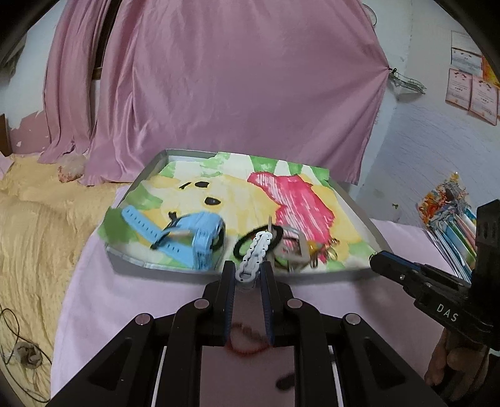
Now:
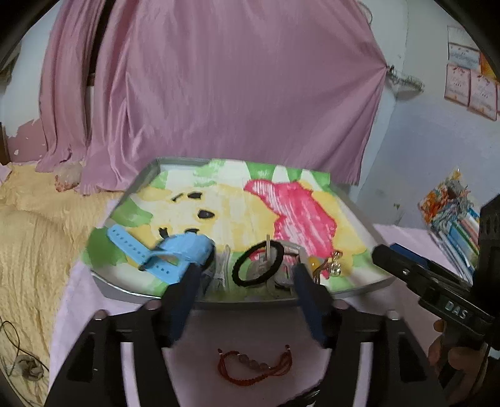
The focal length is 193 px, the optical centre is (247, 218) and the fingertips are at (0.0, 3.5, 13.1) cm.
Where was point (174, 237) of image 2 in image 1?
[187, 216]
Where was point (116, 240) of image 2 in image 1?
[130, 220]
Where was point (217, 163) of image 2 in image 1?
[223, 156]
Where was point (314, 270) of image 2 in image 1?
[312, 254]
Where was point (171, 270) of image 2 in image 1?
[181, 249]
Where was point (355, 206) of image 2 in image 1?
[353, 203]
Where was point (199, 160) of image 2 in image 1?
[206, 152]
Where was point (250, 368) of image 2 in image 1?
[253, 339]
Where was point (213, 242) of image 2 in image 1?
[223, 221]
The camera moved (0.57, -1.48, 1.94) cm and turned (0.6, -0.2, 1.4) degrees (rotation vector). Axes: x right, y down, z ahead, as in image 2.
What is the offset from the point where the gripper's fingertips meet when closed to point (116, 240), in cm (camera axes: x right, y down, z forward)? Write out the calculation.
Match in image 1: (130, 220)
Lens distortion: too large to triangulate
Depth ~ 15.1 cm
Right of the camera ~ -12.4 cm
Down from the camera ~ 2.1 cm
Offset = (right, down, depth) - fingertips = (-12.4, 2.1, 15.1) - (0.0, 3.5, 13.1) = (-12.4, -1.4, 2.0) cm
Between the fingers? no
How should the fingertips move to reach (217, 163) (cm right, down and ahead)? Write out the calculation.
Match in image 1: (223, 156)
Lens distortion: small
Without the rotation = (223, 156) rotated by (-0.6, 0.2, -1.4) degrees = (222, 159)
Parallax in x = 222 - 217 = 5 px, too small to triangulate
Depth ~ 32.1 cm
Right of the camera ~ -5.1 cm
Down from the camera ~ -9.4 cm
Offset = (right, down, depth) - fingertips = (-5.1, -9.4, 32.1) - (0.0, 3.5, 13.1) = (-5.1, -12.9, 19.0) cm
Between the fingers? no
